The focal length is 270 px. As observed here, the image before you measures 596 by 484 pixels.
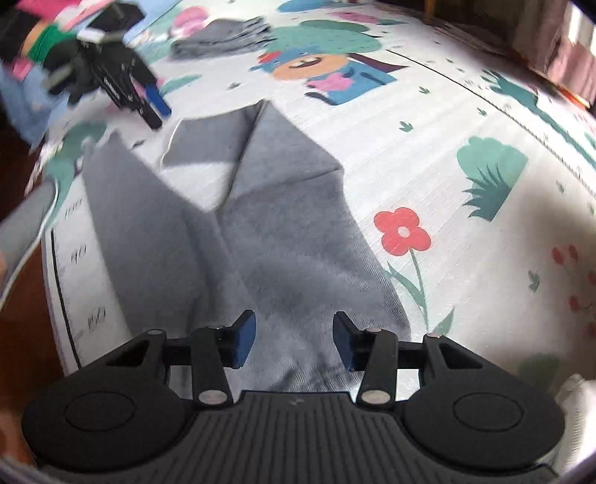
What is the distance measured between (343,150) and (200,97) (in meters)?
0.285

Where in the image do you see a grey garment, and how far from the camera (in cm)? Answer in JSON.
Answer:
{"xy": [268, 231], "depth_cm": 25.7}

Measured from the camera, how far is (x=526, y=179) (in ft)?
0.942

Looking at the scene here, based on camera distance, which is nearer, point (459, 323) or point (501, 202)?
point (459, 323)

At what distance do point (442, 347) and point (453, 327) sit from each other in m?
0.161

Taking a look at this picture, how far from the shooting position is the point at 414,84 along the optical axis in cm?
40.2

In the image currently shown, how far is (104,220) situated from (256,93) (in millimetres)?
303

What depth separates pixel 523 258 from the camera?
23.2 cm

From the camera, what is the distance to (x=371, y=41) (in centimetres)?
52.2

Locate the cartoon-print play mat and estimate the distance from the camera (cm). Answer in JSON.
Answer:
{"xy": [465, 123], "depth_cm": 34.5}

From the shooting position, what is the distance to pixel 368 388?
0.061 metres

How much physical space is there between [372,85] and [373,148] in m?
0.178

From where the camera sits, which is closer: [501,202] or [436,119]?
[501,202]

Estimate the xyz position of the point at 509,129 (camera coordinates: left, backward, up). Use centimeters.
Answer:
(-38.3, -34.3, 21.5)

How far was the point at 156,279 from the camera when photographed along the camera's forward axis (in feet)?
0.810

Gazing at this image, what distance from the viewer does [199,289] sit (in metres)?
0.236

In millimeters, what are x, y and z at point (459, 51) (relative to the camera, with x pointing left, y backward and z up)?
(-474, -527, 571)

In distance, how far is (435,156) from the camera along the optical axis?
30.8cm

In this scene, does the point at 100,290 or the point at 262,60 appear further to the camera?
the point at 262,60
